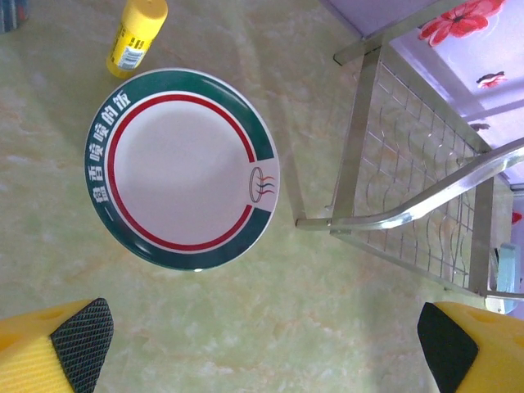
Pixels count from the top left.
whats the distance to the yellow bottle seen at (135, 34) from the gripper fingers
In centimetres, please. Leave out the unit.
23.0

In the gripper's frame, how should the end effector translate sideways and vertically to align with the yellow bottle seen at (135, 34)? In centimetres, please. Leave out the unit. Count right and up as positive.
-10.0, 6.1

